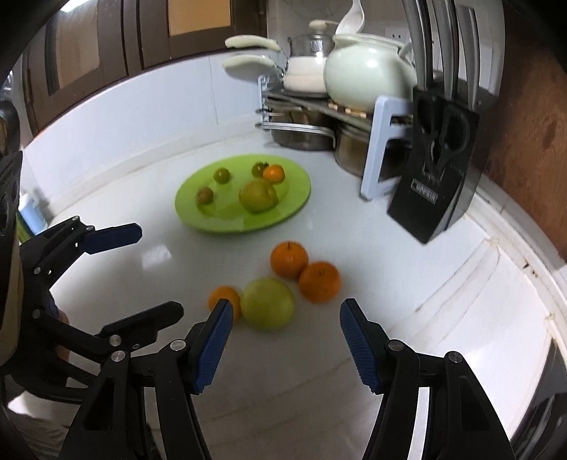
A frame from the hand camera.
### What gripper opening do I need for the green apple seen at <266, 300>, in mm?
46 millimetres

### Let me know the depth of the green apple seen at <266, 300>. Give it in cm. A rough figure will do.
17 centimetres

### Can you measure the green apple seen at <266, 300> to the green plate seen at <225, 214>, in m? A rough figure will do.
0.17 metres

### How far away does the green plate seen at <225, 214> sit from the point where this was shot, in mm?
304 millimetres

